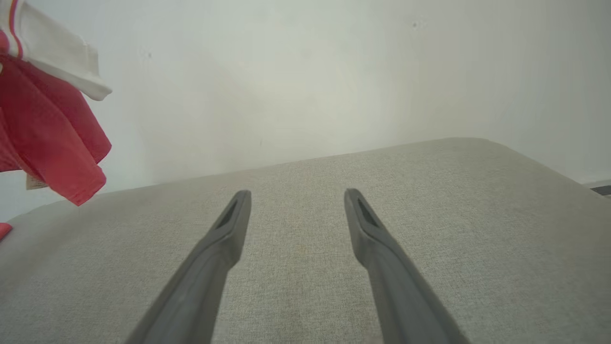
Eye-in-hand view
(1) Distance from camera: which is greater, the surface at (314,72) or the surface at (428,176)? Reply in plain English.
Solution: From the camera's viewpoint, the farther of the surface at (314,72) and the surface at (428,176) is the surface at (314,72).
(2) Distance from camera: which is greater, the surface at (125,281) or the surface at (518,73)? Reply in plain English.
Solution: From the camera's viewpoint, the farther of the surface at (125,281) and the surface at (518,73) is the surface at (518,73).
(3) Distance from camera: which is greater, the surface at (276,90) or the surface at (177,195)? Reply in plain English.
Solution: From the camera's viewpoint, the farther of the surface at (276,90) and the surface at (177,195) is the surface at (276,90).
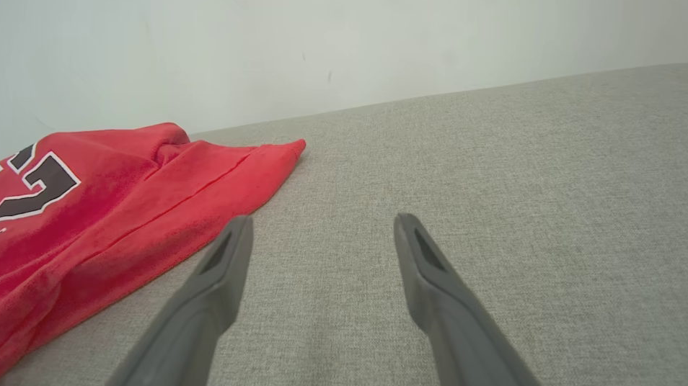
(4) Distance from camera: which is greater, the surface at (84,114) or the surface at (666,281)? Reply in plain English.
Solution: From the camera's viewpoint, the farther of the surface at (84,114) and the surface at (666,281) is the surface at (84,114).
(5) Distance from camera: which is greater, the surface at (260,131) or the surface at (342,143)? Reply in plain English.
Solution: From the camera's viewpoint, the farther of the surface at (260,131) and the surface at (342,143) is the surface at (260,131).
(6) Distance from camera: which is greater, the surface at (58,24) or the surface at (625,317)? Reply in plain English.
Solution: From the camera's viewpoint, the farther of the surface at (58,24) and the surface at (625,317) is the surface at (58,24).
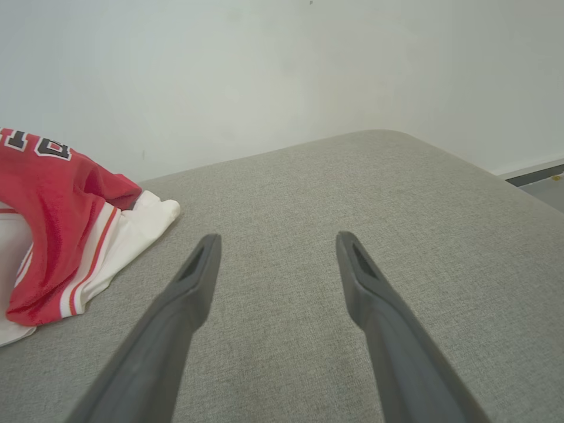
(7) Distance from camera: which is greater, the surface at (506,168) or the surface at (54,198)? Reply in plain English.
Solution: From the camera's viewpoint, the farther of the surface at (506,168) and the surface at (54,198) is the surface at (506,168).
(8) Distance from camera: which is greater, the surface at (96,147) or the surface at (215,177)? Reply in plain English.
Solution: From the camera's viewpoint, the farther of the surface at (96,147) and the surface at (215,177) is the surface at (96,147).
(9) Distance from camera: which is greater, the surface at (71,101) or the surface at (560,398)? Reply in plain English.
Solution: From the camera's viewpoint, the farther of the surface at (71,101) and the surface at (560,398) is the surface at (71,101).
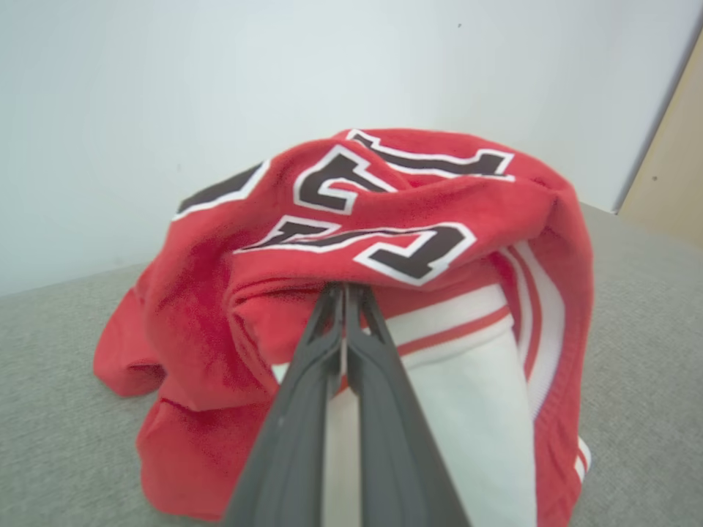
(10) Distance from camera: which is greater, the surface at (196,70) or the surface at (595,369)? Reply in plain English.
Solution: From the camera's viewpoint, the farther of the surface at (196,70) and the surface at (595,369) is the surface at (196,70).
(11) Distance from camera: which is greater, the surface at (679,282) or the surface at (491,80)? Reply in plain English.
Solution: From the camera's viewpoint, the farther of the surface at (679,282) and the surface at (491,80) is the surface at (491,80).
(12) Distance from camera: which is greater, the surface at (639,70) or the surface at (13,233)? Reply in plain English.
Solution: From the camera's viewpoint, the farther of the surface at (639,70) and the surface at (13,233) is the surface at (639,70).
